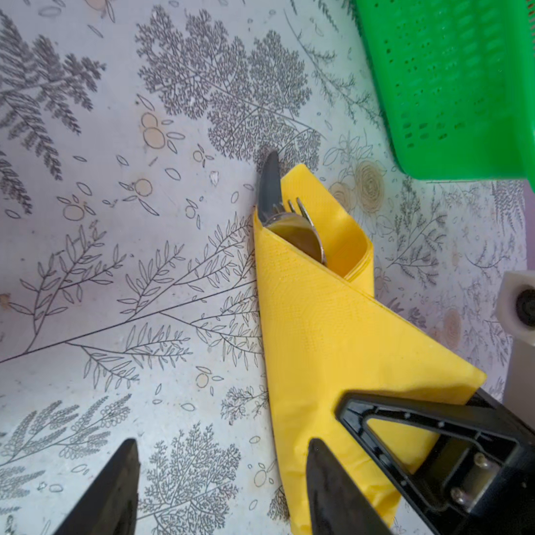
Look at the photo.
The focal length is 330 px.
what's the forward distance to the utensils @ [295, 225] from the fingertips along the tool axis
roughly 112 mm
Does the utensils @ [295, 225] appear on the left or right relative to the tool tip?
right
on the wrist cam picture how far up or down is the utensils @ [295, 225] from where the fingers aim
26 mm up
